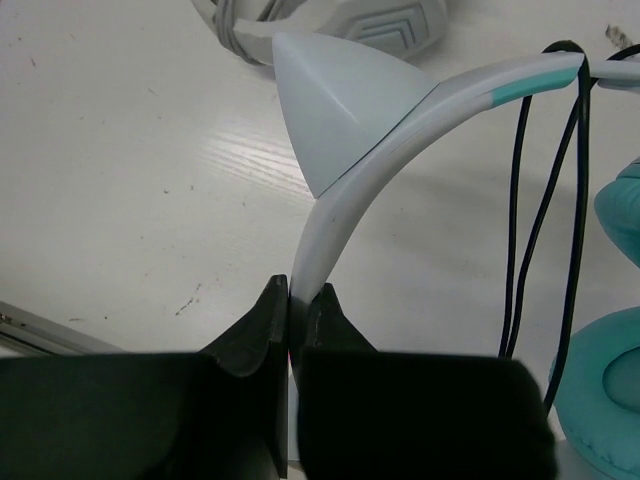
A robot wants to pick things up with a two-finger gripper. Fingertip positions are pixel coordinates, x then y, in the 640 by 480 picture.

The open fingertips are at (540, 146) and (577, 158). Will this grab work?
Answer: Yes

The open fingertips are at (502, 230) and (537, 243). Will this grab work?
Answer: No

